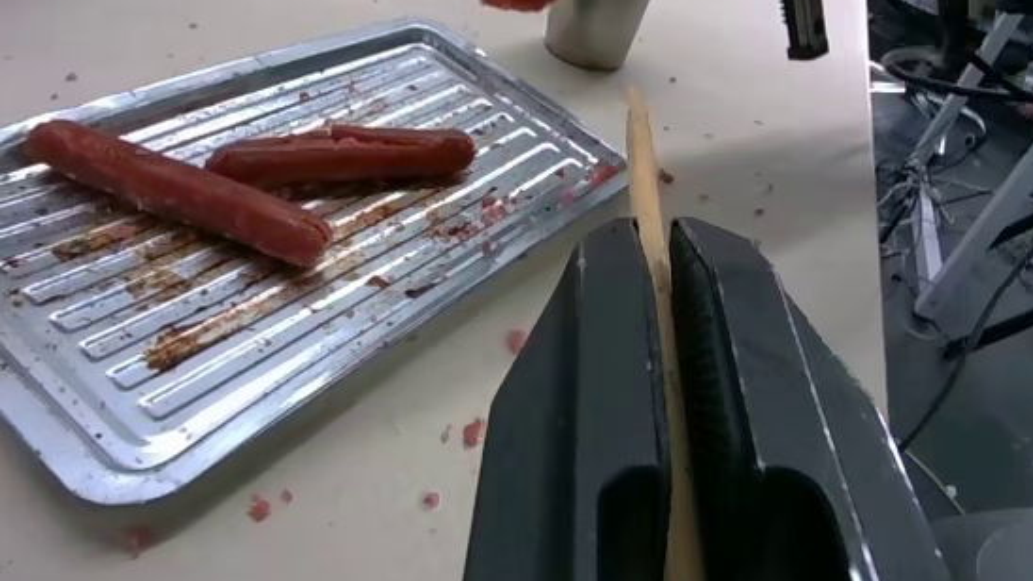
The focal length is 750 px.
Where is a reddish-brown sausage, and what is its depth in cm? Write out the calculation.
Location: (178, 191)
Edges: (168, 218), (188, 165)
Size in pixels = sqrt((188 - 168)**2 + (218 - 165)**2) = 57 px
Physical size ~ 1.7 cm
Depth = focal length * physical size / size in pixels = 750 * 1.7 / 57 = 22.4 cm
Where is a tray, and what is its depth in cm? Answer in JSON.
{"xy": [106, 282], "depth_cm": 20.0}
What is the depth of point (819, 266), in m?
0.303
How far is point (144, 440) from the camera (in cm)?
16.6
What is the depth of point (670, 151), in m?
0.350
